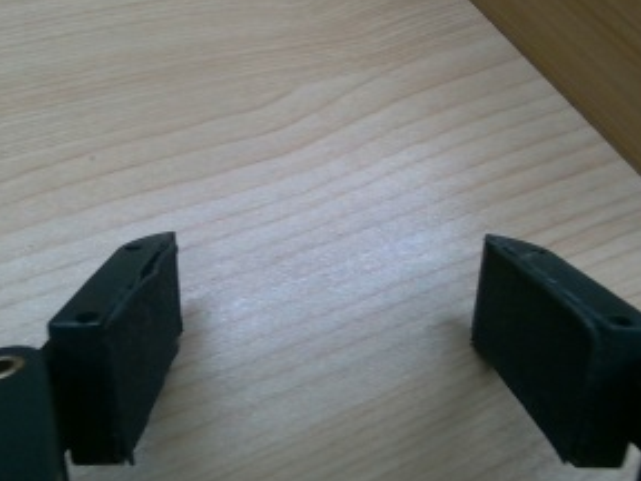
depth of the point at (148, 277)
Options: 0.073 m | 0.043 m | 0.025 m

0.073 m

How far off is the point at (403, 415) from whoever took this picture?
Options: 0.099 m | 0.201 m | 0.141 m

0.099 m

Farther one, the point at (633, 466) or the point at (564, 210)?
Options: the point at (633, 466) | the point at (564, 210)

the point at (564, 210)

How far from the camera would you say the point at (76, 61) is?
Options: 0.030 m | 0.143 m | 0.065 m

0.143 m

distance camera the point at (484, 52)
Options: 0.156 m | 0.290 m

0.156 m

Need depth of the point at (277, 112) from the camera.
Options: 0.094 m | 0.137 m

0.137 m

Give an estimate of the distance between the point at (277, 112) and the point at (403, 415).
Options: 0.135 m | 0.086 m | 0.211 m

0.086 m

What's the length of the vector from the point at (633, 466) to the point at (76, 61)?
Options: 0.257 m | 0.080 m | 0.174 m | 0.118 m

0.174 m

